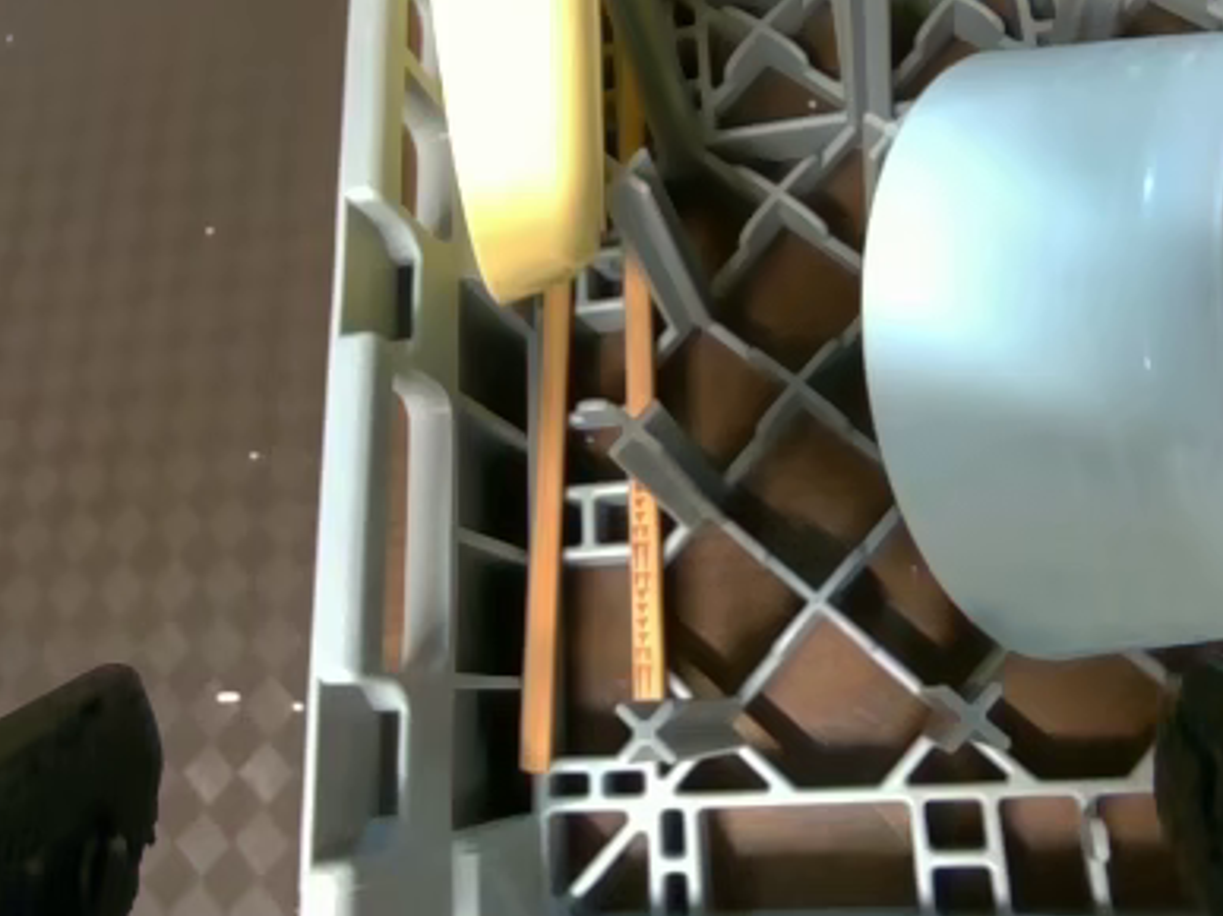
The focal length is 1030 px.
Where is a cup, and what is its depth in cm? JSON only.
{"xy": [1139, 352], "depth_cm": 14.1}
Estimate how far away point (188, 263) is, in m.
0.337
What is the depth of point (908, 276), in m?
0.162
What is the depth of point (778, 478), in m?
0.267
